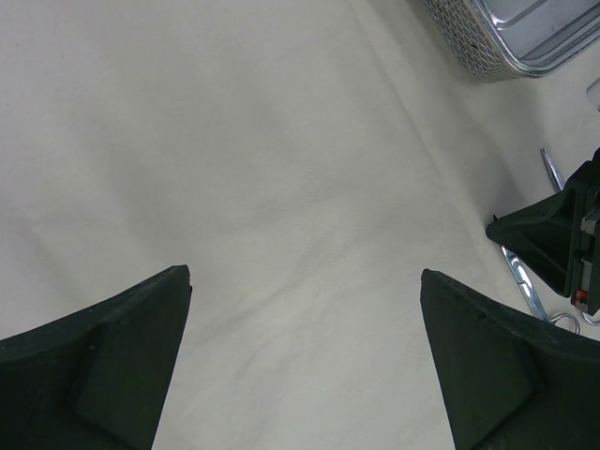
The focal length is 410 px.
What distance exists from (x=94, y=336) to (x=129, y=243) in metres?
0.25

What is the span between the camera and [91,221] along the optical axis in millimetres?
313

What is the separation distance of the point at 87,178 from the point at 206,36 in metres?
0.14

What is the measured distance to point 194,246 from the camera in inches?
12.59

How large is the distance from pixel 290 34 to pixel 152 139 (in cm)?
13.0

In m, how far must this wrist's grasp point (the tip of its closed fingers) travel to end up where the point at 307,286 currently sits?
0.18

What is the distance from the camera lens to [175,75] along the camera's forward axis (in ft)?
1.00

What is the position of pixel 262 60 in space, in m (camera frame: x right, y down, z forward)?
(-0.028, -0.124, 0.306)

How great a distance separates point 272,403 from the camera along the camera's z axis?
339 millimetres

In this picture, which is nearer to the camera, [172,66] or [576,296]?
[576,296]

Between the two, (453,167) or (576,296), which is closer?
(576,296)

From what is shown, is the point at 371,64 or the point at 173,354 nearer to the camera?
the point at 173,354

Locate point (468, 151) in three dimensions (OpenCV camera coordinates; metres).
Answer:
(0.136, -0.059, 0.323)

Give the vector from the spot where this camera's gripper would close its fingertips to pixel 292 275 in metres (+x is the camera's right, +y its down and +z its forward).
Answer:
(-0.007, 0.022, 0.178)

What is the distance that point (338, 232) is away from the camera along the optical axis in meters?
0.33

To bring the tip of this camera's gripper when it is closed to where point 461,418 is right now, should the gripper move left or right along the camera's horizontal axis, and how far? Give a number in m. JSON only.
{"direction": "right", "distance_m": 0.042}

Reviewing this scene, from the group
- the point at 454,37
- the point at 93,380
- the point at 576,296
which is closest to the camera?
the point at 93,380

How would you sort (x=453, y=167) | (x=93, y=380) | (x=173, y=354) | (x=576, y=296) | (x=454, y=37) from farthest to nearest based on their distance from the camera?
(x=453, y=167) > (x=454, y=37) > (x=576, y=296) > (x=173, y=354) > (x=93, y=380)

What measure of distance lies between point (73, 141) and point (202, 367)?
7.95 inches

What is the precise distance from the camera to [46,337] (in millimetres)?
82

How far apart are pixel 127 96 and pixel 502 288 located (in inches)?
13.29

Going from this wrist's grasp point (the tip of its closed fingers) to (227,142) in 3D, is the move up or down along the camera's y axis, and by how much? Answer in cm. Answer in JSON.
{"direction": "up", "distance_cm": 8.1}

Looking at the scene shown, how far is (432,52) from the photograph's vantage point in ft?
1.02

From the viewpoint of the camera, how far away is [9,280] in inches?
12.40

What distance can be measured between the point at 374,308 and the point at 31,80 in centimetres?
31.4

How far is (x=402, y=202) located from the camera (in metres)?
0.33

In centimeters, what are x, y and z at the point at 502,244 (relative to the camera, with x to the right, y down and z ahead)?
(16.2, 1.5, 31.7)
